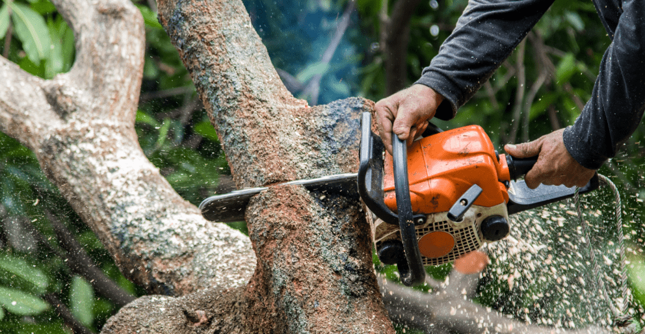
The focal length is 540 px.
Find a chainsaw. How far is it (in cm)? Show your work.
Pixel: (427, 193)
Edges: (199, 206), (596, 187)
Span in the image = √((596 − 199)² + (206 − 187)²) = 397 px
True span ≈ 67.0 cm
Depth = focal length × true span ÷ span in the image = 540 × 67.0 ÷ 397 = 91.1 cm
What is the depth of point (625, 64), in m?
0.78
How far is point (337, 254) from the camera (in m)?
0.87
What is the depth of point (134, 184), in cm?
124.6
